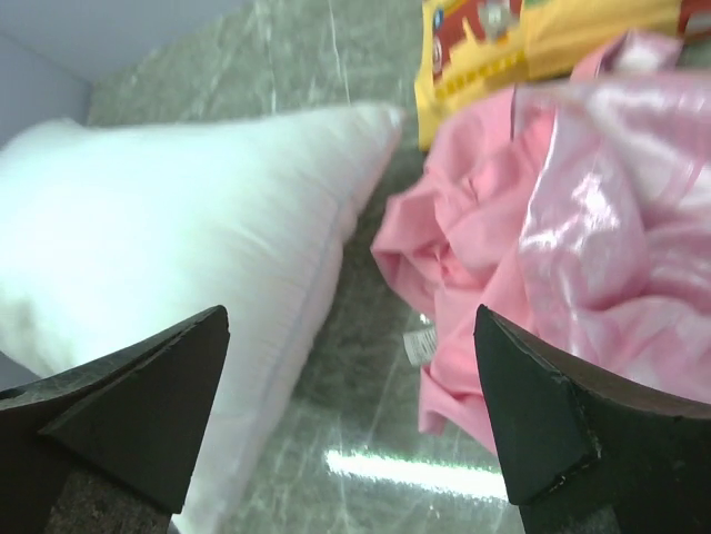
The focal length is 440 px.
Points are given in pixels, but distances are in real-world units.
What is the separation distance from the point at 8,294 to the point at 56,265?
67 millimetres

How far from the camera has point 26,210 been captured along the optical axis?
409 millimetres

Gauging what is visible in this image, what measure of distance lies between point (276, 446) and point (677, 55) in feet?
1.60

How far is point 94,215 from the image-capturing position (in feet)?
1.22

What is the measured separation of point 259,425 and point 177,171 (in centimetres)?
21.3

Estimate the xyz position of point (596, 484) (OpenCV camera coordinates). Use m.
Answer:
(0.038, 0.036, 0.071)

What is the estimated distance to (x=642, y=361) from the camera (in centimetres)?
22.7

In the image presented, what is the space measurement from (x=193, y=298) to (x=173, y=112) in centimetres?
46.8

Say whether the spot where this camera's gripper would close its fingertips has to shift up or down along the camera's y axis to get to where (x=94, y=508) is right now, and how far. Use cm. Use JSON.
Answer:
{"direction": "down", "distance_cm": 2.6}

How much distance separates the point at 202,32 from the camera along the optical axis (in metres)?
0.67

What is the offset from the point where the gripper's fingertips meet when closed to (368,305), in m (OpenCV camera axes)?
(0.009, 0.021, 0.280)

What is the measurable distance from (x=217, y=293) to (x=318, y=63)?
1.140ft

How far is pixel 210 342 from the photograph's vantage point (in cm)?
13.4

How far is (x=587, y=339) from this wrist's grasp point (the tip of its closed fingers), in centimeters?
15.3

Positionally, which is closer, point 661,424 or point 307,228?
point 661,424

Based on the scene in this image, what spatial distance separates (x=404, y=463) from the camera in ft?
1.25

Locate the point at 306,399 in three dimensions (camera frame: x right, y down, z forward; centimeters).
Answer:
(-5.9, 13.7, 44.3)

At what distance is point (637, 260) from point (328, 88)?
391 mm

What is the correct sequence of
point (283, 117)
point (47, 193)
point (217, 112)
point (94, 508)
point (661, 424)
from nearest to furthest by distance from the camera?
point (661, 424), point (94, 508), point (283, 117), point (47, 193), point (217, 112)

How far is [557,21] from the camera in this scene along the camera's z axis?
12.97 inches

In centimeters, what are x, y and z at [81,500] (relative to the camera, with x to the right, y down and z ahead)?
(-4.9, 4.1, 7.5)

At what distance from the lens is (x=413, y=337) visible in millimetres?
397

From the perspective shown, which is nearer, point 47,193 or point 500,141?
point 500,141

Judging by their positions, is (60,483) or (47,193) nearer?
(60,483)

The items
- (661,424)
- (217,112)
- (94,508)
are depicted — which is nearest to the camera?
(661,424)

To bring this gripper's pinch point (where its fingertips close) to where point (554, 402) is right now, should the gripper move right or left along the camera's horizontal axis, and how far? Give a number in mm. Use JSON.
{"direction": "right", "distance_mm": 43}

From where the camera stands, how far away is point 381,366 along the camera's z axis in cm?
40.9
